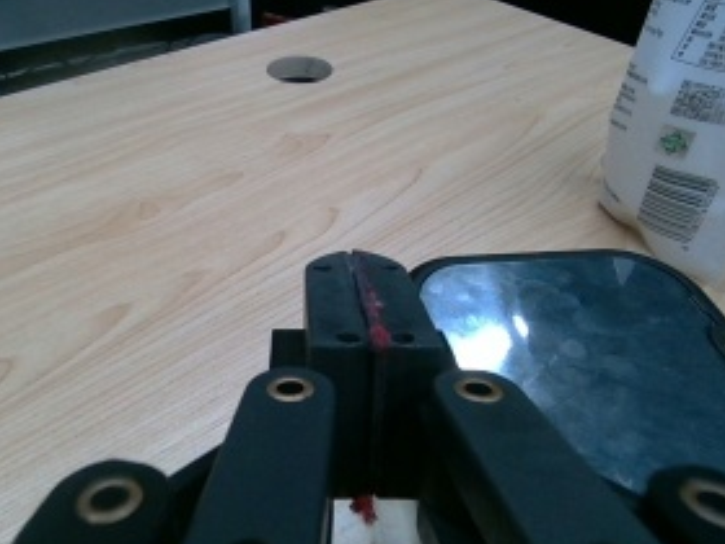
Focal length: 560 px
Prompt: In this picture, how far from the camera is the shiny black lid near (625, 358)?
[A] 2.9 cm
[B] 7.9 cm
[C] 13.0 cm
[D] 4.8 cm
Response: [C] 13.0 cm

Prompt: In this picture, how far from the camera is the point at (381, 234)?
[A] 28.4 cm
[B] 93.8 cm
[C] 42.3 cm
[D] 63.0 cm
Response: [A] 28.4 cm

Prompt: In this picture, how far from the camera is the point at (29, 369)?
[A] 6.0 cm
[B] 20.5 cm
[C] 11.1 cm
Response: [B] 20.5 cm

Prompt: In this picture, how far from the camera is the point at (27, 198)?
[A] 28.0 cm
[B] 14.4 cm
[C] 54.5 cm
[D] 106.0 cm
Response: [A] 28.0 cm

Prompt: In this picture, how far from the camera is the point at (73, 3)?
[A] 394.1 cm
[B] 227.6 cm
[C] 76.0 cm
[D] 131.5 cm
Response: [D] 131.5 cm

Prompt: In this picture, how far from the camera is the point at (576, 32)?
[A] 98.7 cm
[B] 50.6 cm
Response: [B] 50.6 cm

